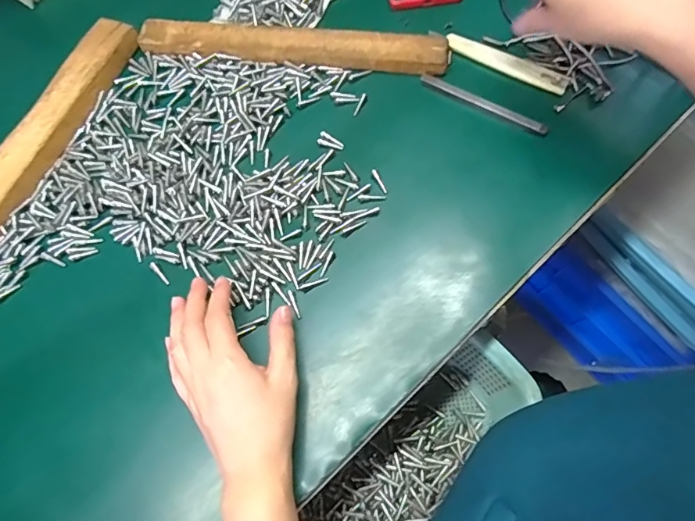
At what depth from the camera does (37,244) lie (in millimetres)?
420

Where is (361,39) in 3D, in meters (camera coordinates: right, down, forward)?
(0.013, -0.212, 0.460)

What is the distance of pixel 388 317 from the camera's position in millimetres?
390

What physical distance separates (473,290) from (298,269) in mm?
144

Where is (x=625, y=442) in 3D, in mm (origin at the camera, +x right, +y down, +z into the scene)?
(124, 82, 217)

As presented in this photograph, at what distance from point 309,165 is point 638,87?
13.18 inches

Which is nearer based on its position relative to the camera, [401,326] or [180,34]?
[401,326]

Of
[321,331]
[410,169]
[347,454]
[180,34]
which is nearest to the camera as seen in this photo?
[347,454]

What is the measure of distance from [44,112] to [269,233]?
24.8 cm

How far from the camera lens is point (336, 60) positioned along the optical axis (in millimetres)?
462

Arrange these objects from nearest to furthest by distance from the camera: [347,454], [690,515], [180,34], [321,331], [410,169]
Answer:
[690,515] < [347,454] < [321,331] < [410,169] < [180,34]

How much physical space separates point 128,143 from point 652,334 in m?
0.82

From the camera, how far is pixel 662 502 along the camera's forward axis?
0.620 ft

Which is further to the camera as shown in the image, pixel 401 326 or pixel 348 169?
pixel 348 169

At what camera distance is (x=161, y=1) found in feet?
2.09

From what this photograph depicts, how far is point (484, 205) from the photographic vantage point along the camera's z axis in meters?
0.42

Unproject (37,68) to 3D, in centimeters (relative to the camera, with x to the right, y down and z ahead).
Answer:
(-41.2, -25.5, 62.9)

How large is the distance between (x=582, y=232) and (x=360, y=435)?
60.6cm

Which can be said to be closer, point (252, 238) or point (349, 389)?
point (349, 389)

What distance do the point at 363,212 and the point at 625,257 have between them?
0.53 metres

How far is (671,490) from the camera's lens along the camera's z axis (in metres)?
0.19

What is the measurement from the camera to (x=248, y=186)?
425 millimetres

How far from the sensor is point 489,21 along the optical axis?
50.1cm
